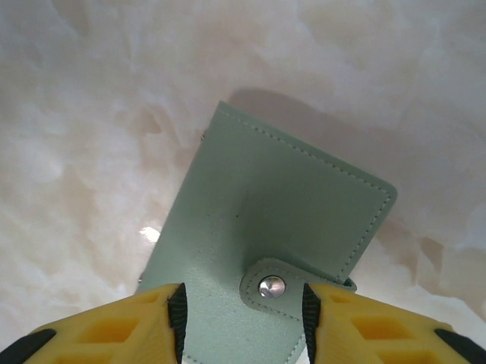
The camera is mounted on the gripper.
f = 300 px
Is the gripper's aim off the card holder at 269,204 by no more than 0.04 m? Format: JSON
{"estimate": true}

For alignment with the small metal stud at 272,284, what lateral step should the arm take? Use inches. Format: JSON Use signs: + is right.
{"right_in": 0.4}

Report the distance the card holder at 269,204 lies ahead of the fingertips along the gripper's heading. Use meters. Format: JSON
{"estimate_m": 0.028}

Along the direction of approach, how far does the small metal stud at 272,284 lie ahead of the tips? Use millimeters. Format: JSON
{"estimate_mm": 15}

